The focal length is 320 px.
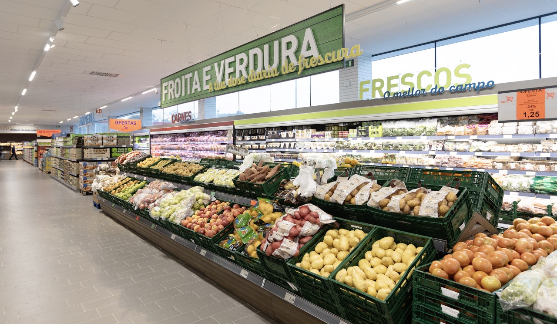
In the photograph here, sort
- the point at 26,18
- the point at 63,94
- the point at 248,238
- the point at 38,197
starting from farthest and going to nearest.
the point at 63,94
the point at 38,197
the point at 26,18
the point at 248,238

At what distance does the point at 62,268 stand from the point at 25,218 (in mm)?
3967

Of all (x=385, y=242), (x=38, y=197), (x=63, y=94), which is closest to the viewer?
(x=385, y=242)

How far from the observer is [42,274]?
392 centimetres

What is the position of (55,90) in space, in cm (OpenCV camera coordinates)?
(-975, -312, 1404)

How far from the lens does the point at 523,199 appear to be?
396 cm

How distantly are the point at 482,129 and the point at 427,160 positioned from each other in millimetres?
1064

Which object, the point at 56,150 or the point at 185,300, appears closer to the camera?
the point at 185,300

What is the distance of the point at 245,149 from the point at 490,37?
643cm

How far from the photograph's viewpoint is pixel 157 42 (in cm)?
792

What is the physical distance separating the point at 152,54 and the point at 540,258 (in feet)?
30.7

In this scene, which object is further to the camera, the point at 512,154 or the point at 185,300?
the point at 512,154

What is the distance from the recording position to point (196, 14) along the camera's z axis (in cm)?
629

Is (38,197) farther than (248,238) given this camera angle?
Yes

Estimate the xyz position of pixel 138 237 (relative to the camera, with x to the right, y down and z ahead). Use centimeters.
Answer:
(-238, 128, 548)

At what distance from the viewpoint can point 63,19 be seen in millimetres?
6270

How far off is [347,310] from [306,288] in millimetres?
371

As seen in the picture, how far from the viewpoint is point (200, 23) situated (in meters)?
6.78

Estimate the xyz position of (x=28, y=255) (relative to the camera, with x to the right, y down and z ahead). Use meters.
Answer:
(-3.57, 1.33, 4.60)

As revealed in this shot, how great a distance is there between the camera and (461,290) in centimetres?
161

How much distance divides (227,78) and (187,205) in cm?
189

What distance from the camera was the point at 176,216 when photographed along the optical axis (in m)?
4.34

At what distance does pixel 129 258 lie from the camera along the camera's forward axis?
4438 millimetres
